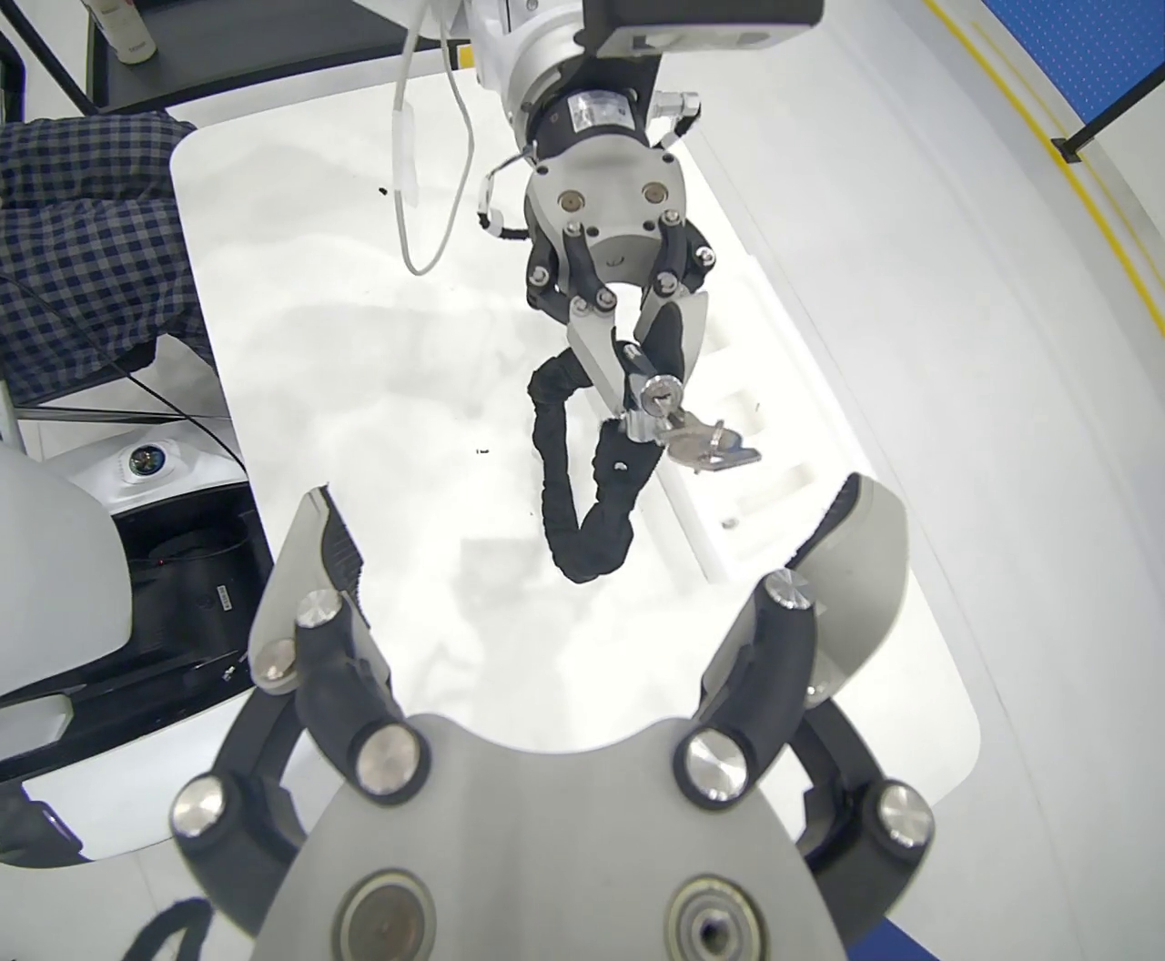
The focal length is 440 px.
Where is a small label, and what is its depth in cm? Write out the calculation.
Position in the image: (596, 113)
Endpoints: (569, 112), (631, 109)
Size in pixels = √((631 − 569)² + (112 − 109)²) = 62 px
Physical size ≈ 3.0 cm
Distance from the camera = focal length × physical size / size in pixels = 440 × 3.0 / 62 = 21.3 cm
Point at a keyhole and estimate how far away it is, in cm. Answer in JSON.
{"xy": [660, 393], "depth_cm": 17.6}
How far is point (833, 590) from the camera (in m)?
0.081
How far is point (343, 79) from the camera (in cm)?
115.7
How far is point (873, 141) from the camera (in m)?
1.483
